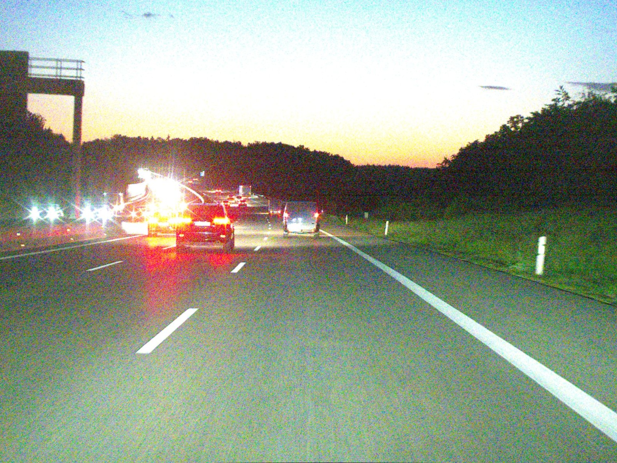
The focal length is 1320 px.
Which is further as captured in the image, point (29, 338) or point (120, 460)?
point (29, 338)

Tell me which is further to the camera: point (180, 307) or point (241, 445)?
point (180, 307)

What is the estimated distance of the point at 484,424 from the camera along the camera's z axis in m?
9.43

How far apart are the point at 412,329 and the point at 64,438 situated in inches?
336

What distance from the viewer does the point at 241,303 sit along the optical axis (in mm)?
20883

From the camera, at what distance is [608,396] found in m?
11.0

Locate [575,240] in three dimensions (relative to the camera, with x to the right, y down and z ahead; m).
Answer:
(8.11, 0.28, 40.08)

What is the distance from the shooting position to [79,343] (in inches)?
570

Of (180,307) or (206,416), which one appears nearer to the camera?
(206,416)

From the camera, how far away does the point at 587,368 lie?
1290 centimetres

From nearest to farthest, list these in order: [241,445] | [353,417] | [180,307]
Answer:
[241,445] → [353,417] → [180,307]

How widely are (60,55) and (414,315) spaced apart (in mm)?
49127

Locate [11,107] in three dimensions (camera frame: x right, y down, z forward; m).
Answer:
(-14.94, -6.19, 66.49)

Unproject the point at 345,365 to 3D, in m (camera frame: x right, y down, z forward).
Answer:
(0.36, 1.28, 12.79)

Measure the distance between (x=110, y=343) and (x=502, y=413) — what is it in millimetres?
5912

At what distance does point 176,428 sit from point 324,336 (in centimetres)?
671

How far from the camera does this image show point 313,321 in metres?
17.9

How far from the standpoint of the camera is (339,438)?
8668 millimetres

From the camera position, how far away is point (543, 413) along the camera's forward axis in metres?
10.0

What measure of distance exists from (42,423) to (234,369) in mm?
3249

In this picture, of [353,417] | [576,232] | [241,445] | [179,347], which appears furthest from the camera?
[576,232]

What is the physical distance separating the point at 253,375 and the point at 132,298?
32.6ft

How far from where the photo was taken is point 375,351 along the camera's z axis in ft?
46.2
